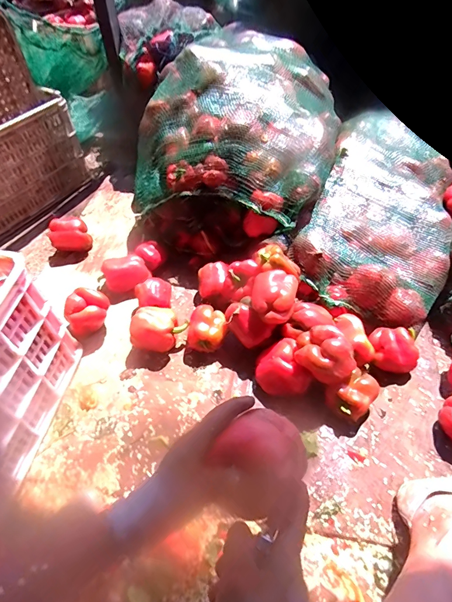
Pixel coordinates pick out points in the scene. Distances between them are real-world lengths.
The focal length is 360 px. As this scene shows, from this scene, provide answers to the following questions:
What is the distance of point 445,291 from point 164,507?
0.796 meters

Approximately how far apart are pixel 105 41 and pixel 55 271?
0.806m

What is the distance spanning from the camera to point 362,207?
899 mm

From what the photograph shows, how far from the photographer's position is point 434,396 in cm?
75.0

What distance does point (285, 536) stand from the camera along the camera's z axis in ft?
1.019

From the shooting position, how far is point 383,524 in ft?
1.998

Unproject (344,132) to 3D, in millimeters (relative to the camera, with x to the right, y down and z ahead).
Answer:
(339, -484, 1030)

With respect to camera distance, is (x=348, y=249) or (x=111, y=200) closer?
(x=348, y=249)

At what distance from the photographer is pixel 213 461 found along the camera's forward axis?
0.340 m

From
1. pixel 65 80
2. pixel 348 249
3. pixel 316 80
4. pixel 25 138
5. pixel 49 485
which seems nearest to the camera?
pixel 49 485

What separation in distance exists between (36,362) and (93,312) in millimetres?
176

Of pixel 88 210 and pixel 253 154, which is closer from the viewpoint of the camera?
pixel 253 154

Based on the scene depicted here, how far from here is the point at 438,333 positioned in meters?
0.850

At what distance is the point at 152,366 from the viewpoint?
82.9 cm

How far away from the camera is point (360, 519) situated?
2.021 ft

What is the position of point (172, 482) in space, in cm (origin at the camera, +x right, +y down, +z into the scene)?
(-5.0, 17.1, 33.7)

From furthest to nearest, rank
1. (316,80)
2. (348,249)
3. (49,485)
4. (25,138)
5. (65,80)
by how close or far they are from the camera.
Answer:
(65,80) → (25,138) → (316,80) → (348,249) → (49,485)

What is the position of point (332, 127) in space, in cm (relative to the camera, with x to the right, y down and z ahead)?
(29.7, -48.5, 100.2)

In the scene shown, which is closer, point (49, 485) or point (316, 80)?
point (49, 485)

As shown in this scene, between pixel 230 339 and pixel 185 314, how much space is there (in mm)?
163

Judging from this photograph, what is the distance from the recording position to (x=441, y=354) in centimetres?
82.5

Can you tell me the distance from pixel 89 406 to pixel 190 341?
248 millimetres

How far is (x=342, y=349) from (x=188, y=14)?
3.931ft
